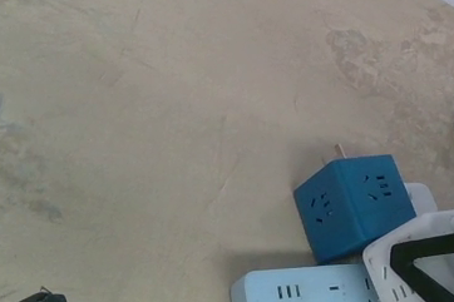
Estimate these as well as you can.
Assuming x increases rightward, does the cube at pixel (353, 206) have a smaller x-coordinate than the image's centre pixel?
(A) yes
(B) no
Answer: B
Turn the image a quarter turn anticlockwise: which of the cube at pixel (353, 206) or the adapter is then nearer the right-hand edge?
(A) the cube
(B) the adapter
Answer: B
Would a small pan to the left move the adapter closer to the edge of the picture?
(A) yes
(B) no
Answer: A
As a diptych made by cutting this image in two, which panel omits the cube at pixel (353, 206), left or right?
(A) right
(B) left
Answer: B
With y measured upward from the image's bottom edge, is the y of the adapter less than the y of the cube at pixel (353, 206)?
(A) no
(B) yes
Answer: B
